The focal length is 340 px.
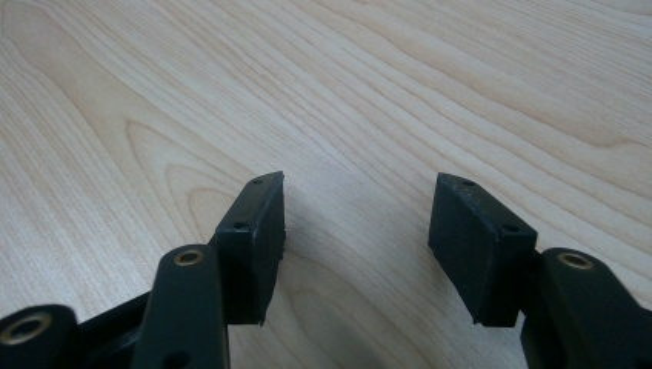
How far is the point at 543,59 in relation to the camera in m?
0.15

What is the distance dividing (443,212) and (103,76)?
0.16 meters

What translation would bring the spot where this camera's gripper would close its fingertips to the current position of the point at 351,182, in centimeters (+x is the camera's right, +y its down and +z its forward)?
(0.0, -0.7, 0.8)

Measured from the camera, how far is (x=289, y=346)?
94 mm

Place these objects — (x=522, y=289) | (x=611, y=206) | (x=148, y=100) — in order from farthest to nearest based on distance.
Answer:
(x=148, y=100) → (x=611, y=206) → (x=522, y=289)

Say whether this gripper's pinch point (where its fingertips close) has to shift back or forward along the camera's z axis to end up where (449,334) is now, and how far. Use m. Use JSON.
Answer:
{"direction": "back", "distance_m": 0.018}

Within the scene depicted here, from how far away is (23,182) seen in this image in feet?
0.40

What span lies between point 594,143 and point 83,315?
186 mm

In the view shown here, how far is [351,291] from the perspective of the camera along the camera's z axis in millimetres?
101

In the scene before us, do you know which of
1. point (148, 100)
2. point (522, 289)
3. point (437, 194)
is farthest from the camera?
point (148, 100)

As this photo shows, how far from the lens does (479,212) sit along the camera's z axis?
0.07m

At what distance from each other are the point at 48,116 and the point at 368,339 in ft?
0.51

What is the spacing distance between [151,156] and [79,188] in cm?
2.7

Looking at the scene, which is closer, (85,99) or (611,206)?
(611,206)

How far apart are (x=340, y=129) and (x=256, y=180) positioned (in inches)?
2.06

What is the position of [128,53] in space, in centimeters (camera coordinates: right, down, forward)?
(-9.4, -6.3, 15.9)

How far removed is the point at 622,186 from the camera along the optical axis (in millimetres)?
118

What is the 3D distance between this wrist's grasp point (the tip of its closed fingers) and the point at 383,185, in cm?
1.5

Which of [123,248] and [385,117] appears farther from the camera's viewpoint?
[385,117]

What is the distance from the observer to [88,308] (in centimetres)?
10.0

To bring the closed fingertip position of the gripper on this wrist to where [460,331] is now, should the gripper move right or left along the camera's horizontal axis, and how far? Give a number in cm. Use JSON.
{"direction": "right", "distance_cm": 3.0}

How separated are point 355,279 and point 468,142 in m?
0.07

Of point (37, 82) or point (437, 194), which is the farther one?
point (37, 82)

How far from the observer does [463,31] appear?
0.16 meters

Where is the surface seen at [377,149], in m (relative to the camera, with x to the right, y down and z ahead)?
(0.020, -0.013, 0.128)

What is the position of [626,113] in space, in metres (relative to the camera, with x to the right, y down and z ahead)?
(0.123, -0.029, 0.136)

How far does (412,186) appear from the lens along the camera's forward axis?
4.69 inches
